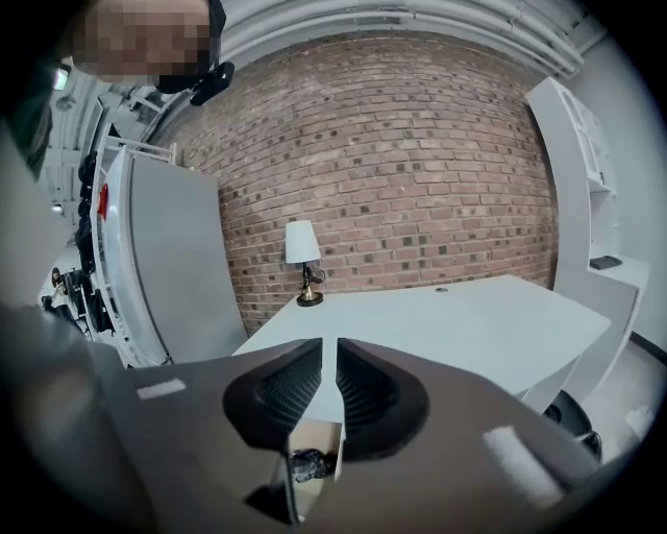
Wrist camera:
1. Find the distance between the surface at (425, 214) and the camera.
26.0 inches
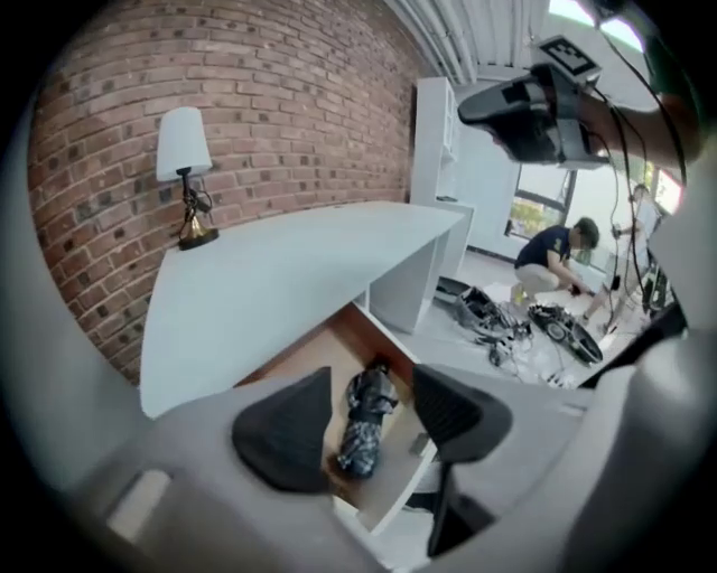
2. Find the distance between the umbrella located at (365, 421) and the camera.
10.4 inches
